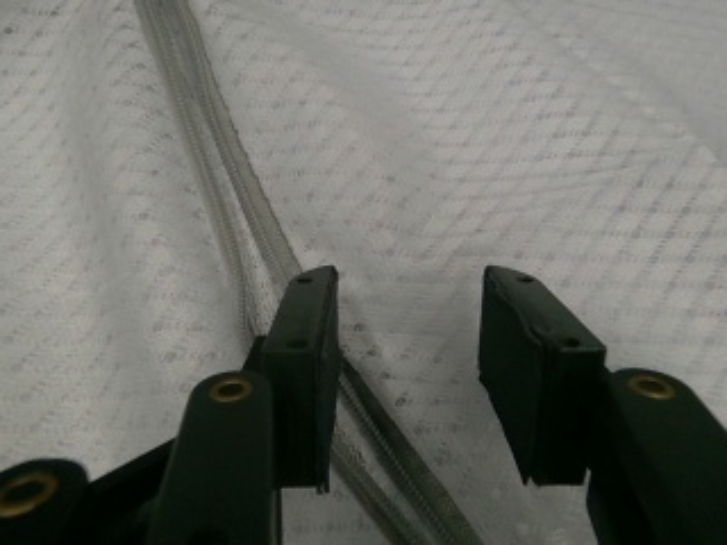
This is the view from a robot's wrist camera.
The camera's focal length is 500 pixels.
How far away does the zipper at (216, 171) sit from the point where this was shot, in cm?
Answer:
14.0 cm
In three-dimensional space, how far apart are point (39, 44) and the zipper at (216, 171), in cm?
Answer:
7.7 cm
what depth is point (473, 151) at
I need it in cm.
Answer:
16.4 cm
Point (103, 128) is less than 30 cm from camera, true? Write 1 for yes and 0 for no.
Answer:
1
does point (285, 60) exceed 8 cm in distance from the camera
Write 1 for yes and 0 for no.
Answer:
1
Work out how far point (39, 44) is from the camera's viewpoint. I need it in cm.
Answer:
15.6 cm
